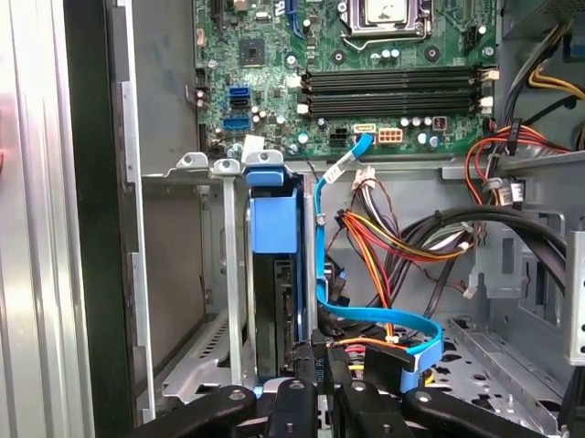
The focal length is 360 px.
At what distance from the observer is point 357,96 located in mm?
297

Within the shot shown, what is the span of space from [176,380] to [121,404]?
1.40 inches

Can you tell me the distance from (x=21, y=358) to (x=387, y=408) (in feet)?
1.334

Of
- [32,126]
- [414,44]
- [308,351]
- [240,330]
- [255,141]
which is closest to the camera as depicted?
[308,351]

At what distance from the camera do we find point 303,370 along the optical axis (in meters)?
0.135

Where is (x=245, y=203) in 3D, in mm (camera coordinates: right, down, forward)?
(-24, -10, 186)

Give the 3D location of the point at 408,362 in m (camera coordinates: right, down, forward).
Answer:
(0.037, 0.045, 0.116)

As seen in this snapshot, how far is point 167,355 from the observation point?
233 mm

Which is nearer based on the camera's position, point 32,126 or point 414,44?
point 414,44

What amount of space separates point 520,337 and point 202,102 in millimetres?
310

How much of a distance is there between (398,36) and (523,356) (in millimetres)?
265

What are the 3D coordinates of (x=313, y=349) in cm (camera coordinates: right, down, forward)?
(1.0, 5.6, 16.0)

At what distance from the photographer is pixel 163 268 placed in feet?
0.797

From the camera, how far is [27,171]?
0.346 metres

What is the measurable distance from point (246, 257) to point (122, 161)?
0.238 feet

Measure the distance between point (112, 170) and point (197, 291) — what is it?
17.2 centimetres

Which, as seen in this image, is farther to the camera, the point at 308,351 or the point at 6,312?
the point at 6,312

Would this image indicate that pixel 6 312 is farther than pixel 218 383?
Yes

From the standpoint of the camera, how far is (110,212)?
0.160 meters

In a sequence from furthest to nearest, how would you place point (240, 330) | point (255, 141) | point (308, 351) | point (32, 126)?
point (32, 126) > point (255, 141) > point (240, 330) > point (308, 351)

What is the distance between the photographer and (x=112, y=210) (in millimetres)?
159

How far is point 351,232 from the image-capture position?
0.266 metres

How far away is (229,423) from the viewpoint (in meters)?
0.101
